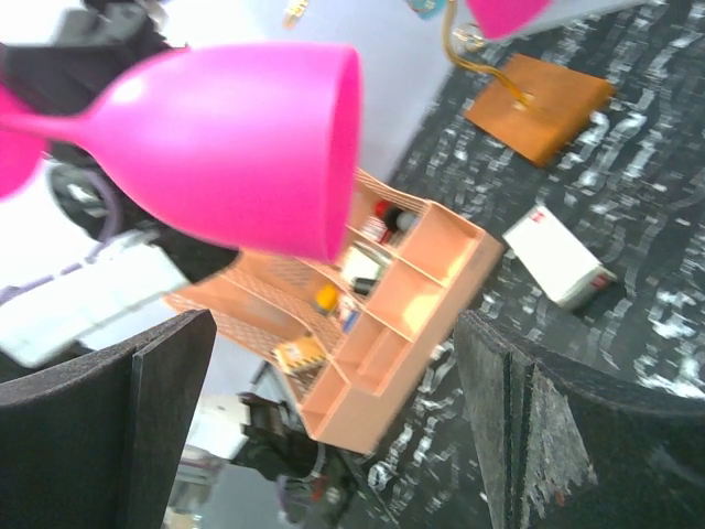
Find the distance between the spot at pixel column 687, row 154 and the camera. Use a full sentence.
The spot at pixel column 687, row 154 lies at roughly 411 millimeters from the camera.
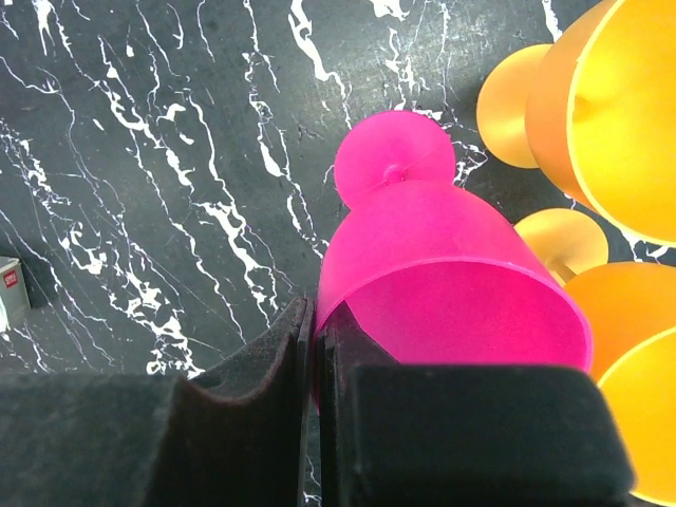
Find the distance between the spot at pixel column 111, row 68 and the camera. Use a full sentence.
The spot at pixel column 111, row 68 lies at roughly 290 millimeters from the camera.
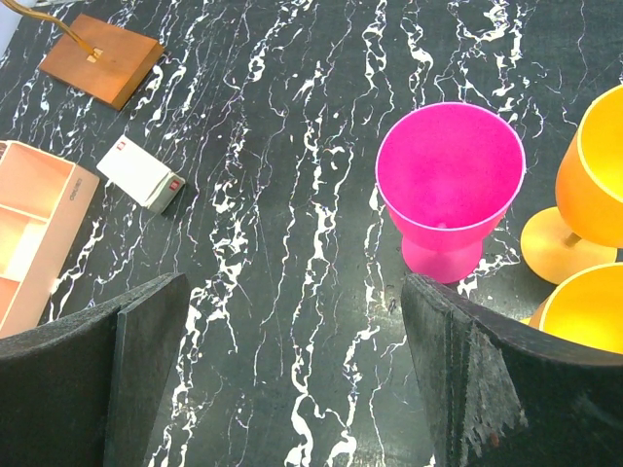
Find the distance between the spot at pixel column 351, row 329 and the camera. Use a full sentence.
The spot at pixel column 351, row 329 lies at roughly 369 millimeters from the camera.
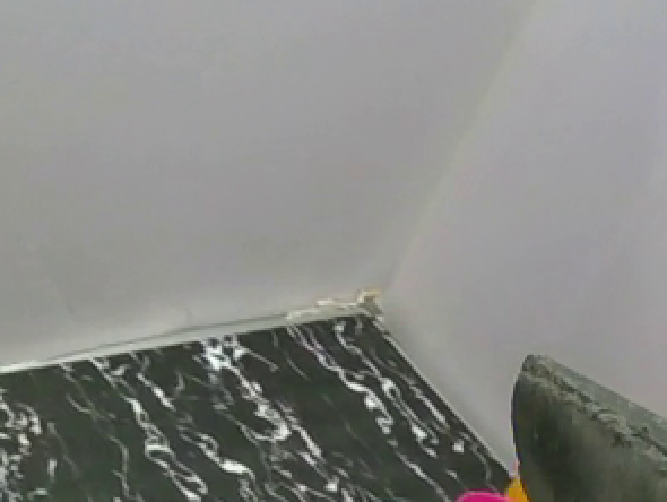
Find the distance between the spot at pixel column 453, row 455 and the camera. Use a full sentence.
The spot at pixel column 453, row 455 lies at roughly 996 millimeters from the camera.
